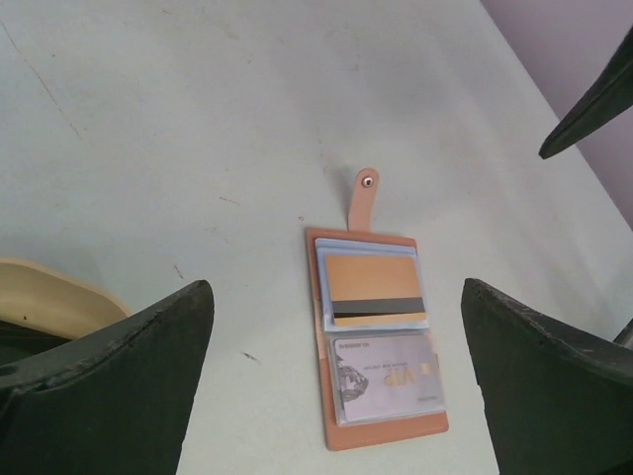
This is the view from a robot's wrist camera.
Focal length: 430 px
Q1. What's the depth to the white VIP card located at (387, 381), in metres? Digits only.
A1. 0.31

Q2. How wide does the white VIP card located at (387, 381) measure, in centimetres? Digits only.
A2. 6

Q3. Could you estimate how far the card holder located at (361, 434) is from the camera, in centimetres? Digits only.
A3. 29

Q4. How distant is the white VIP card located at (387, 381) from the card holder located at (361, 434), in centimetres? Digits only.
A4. 4

